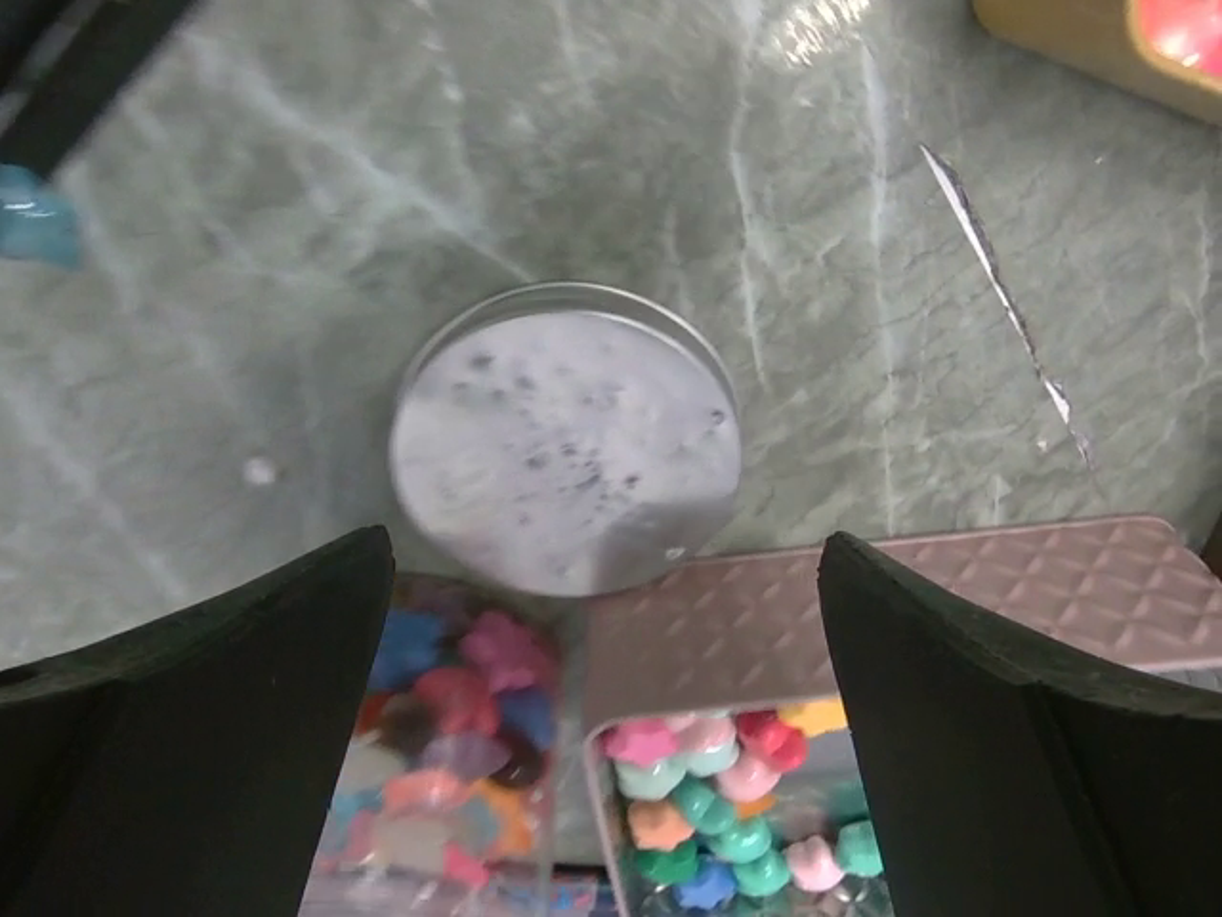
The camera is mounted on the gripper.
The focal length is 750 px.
pixel of the pink quilted box: (764,621)
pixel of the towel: not in view
can see the round lid: 1
